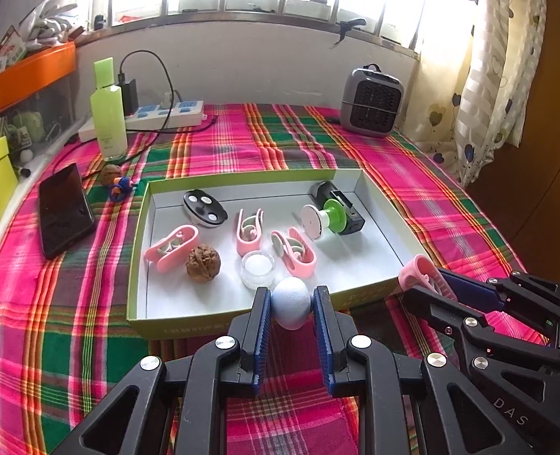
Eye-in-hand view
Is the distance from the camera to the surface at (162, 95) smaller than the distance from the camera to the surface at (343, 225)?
No
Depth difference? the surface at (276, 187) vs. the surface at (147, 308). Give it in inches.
4.0 in
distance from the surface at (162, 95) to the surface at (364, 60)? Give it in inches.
21.2 in
